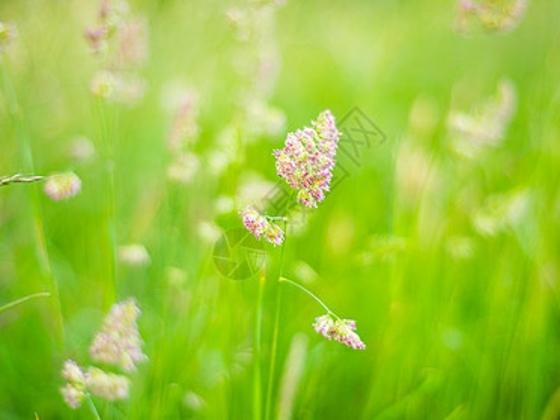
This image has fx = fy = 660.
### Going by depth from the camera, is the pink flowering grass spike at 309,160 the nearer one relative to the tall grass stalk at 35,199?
yes

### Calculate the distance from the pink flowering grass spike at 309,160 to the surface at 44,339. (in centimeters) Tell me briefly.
I'd say 22.1 cm.

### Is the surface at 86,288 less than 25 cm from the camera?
no

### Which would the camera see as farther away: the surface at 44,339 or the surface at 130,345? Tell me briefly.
The surface at 44,339, I'd say.

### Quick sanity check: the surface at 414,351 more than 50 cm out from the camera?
no

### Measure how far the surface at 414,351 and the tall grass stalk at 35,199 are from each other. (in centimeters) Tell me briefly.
Around 19.4 cm, point to point.

